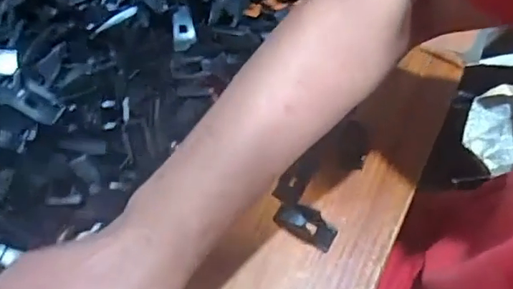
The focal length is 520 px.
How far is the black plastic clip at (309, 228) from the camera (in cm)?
36.6
